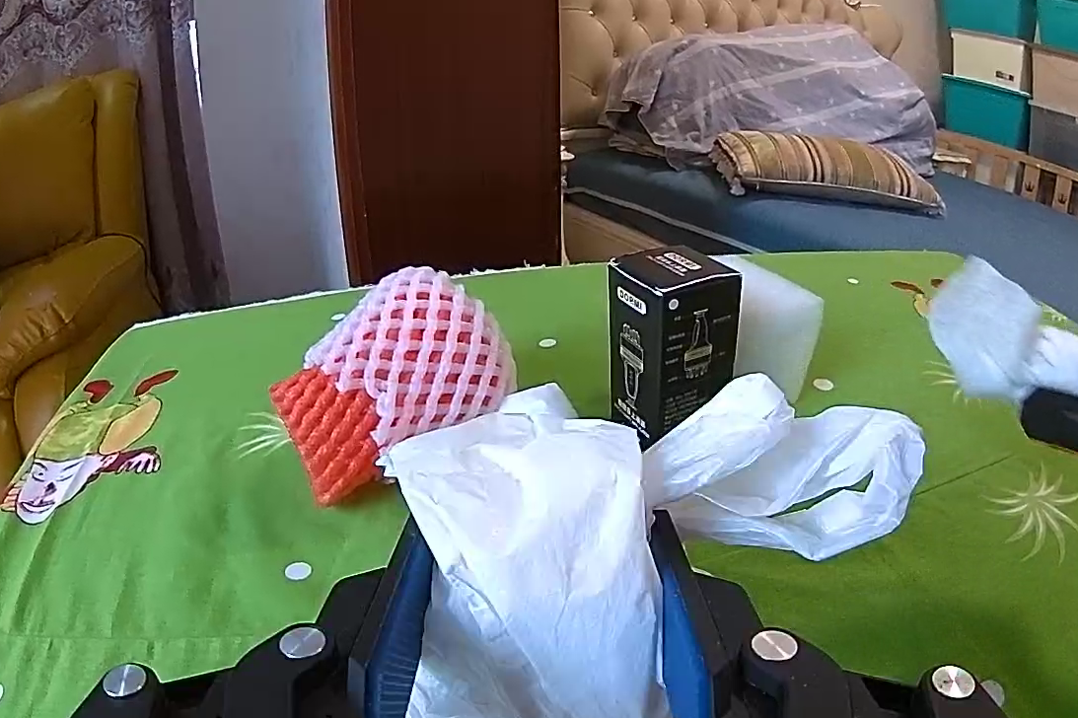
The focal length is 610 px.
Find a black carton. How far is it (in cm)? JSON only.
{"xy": [672, 339], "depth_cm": 22.4}
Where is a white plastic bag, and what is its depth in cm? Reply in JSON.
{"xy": [539, 566], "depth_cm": 9.5}
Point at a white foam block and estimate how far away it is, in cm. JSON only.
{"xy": [774, 320], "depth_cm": 26.5}
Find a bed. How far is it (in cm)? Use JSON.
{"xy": [853, 229], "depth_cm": 109.9}
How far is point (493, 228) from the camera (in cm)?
75.1
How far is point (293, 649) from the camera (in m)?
0.07
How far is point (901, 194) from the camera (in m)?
1.24
